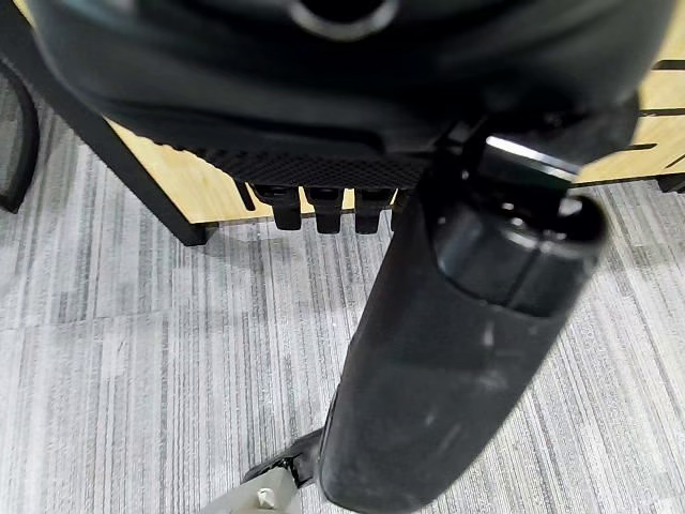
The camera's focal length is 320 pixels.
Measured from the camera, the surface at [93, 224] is 26.2 in away.
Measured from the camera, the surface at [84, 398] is 22.4 in away.
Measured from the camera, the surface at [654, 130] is 23.3 in away.
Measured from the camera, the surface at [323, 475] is 4.0 in away.
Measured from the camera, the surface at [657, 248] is 31.0 in away.
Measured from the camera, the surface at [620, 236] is 31.0 in away.
